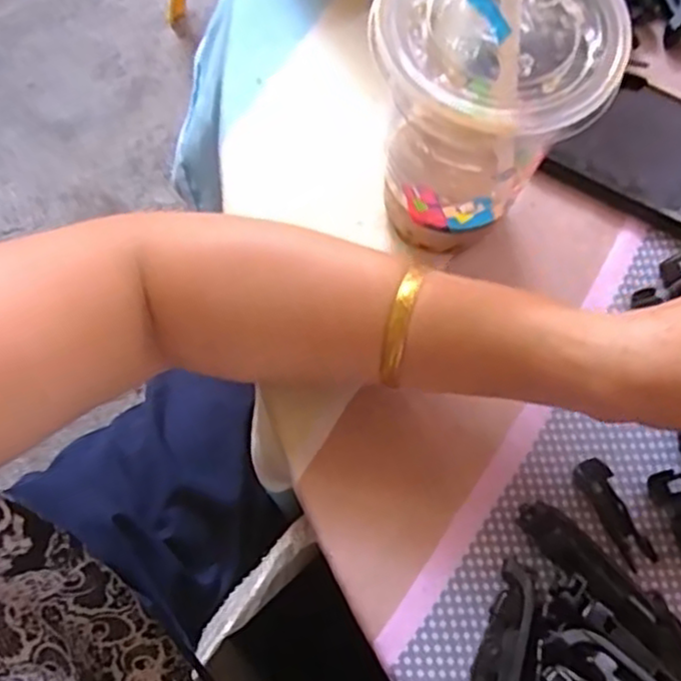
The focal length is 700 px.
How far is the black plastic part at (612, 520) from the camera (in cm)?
33.5
